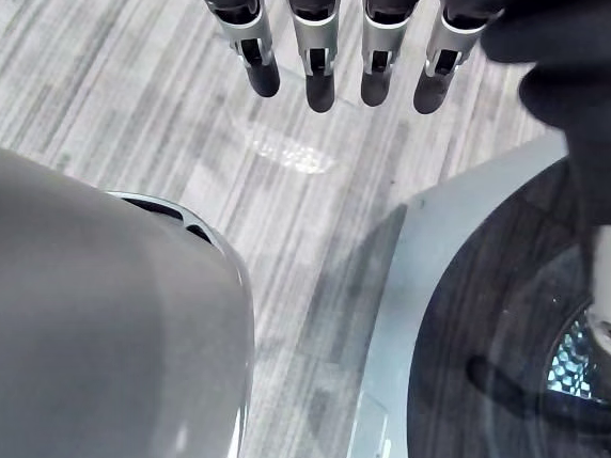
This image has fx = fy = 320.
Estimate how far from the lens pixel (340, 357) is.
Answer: roughly 0.568 m
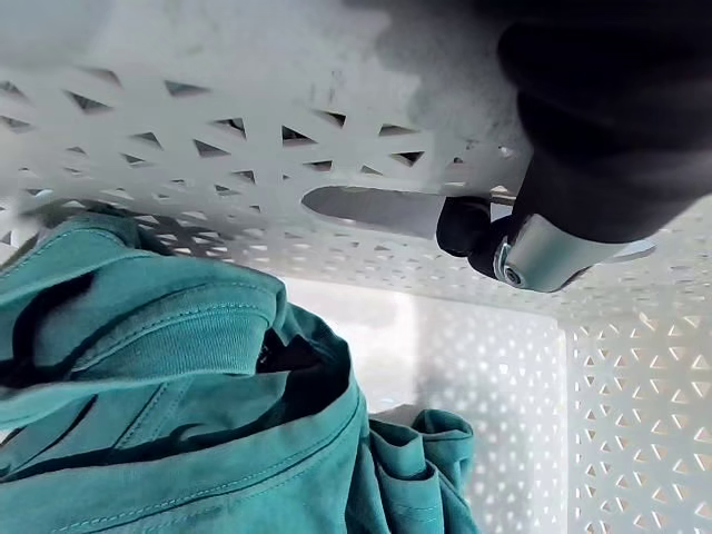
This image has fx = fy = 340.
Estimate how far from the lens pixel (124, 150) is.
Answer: roughly 0.079 m
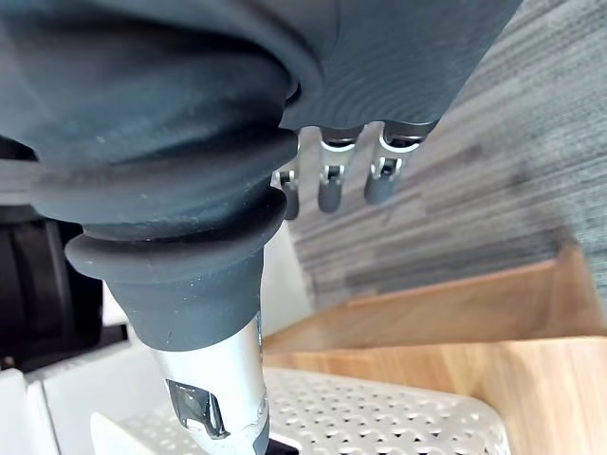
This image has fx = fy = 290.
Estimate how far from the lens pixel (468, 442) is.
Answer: roughly 0.147 m
